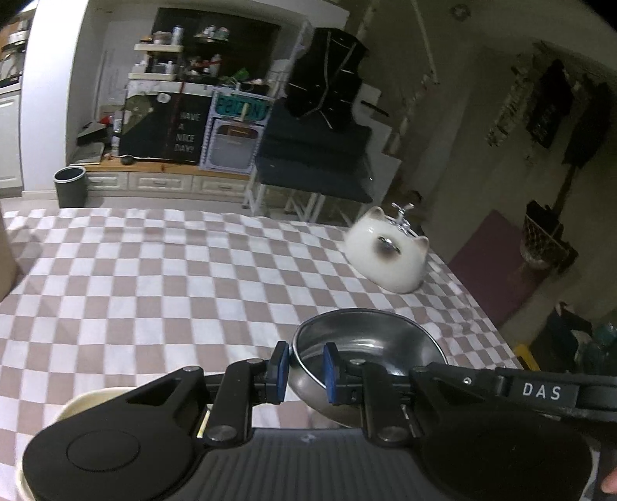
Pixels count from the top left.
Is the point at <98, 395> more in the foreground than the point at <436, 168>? Yep
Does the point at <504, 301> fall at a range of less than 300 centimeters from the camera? Yep
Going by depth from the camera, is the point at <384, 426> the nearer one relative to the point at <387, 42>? Yep
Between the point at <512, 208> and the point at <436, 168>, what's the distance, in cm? 100 centimeters
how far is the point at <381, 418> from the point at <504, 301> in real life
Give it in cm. 244 centimeters
